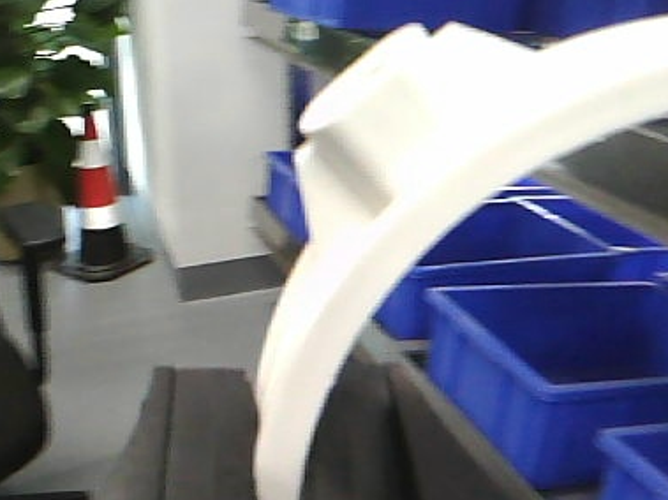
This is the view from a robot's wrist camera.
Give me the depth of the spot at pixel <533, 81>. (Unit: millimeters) Its depth is about 85 millimeters.
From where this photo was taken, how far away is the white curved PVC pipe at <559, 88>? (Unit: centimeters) 8.1 centimeters.
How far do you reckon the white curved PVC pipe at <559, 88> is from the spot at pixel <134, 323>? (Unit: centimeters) I'd say 251.2 centimeters.
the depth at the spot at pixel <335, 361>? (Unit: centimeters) It's roughly 8.5 centimeters from the lens.
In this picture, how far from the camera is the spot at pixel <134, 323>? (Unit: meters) Close to 2.511 meters.
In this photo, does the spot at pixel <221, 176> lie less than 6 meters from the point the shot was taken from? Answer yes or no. Yes.
